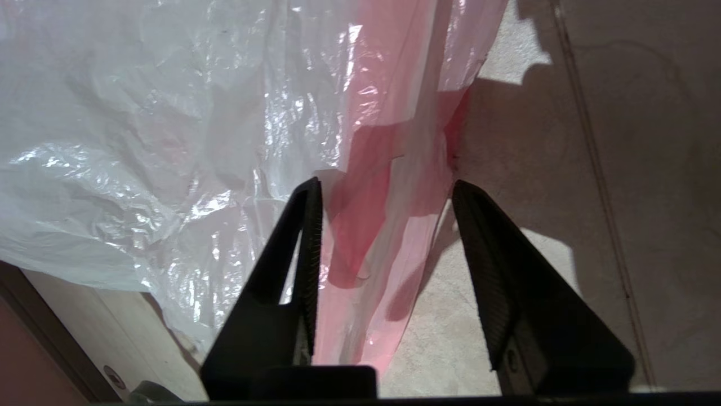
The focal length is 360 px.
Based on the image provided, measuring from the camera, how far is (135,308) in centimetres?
42.3

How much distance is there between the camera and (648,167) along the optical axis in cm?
11.5

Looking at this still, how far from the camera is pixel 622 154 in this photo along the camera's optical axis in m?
0.12

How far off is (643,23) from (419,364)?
20.9 cm

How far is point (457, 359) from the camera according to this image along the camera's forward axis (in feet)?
0.71

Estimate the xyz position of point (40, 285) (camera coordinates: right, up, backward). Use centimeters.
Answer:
(-51.3, -12.7, -57.7)

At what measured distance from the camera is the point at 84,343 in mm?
632

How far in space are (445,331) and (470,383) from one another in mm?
46

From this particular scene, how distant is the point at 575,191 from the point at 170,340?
44.7 centimetres

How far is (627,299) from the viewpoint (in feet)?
0.44

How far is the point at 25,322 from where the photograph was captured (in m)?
0.68

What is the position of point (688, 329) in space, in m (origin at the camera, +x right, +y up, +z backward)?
(0.116, -0.044, -0.127)

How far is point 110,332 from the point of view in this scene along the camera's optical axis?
0.53 m

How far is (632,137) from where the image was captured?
0.374 ft

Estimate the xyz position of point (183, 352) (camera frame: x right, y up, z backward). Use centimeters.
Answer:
(-20.5, -17.0, -41.7)

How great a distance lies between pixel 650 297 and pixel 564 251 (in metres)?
0.03
